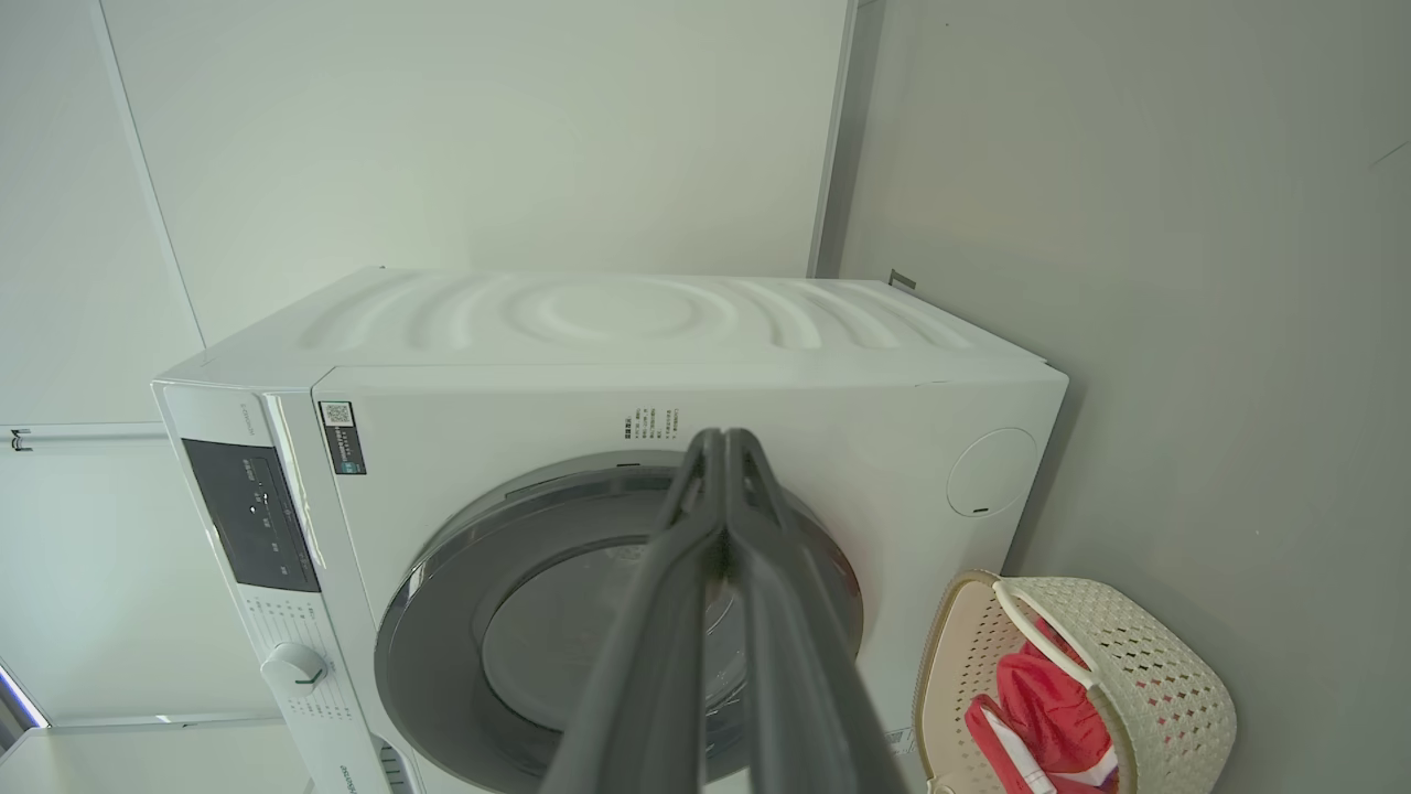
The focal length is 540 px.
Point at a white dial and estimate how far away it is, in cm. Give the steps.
Position in the image: (295, 668)
Endpoints: (271, 652), (313, 687)
Size in pixels = √((313 − 271)² + (687 − 652)²) = 55 px
Real size ≈ 4.5 cm
Distance from the camera = focal length × real size / size in pixels = 540 × 4.5 / 55 = 44.2 cm
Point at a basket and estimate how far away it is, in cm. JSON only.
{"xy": [1159, 693], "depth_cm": 33.8}
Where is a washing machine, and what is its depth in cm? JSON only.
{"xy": [433, 428], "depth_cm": 36.5}
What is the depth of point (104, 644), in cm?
101.1
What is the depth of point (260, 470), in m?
0.363
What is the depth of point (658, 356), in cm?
42.2
